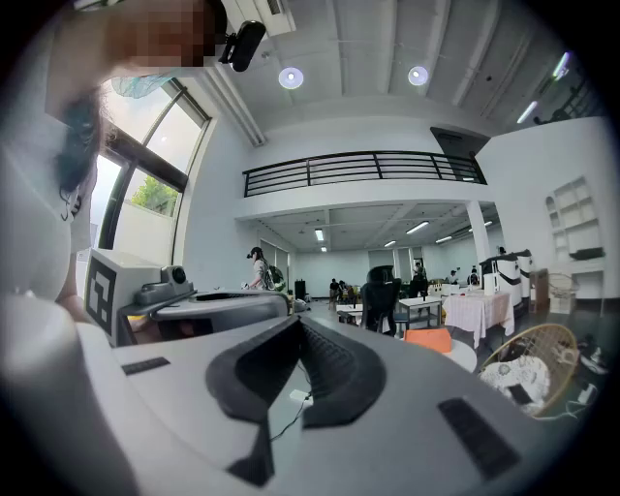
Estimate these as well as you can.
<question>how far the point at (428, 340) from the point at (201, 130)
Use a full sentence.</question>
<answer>The point at (201, 130) lies at a distance from the point at (428, 340) of about 4.33 m.</answer>
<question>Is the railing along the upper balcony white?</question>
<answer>No, it's black.</answer>
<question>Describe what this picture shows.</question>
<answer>A fisheye view over a grey gripper with dark ribbed jaws shows a large, high-ceilinged white room with a balcony, tables, chairs and several people, with a person close by on the left next to a window.</answer>
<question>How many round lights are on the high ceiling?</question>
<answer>Two.</answer>
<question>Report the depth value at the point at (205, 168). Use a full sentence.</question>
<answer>In camera coordinates, the point at (205, 168) has a depth of 2.05 m.</answer>
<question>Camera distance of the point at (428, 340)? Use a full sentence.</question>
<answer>The depth at the point at (428, 340) is 0.57 m.</answer>
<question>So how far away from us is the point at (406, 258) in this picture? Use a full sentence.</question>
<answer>The z-distance from the camera to the point at (406, 258) is 5.15 m.</answer>
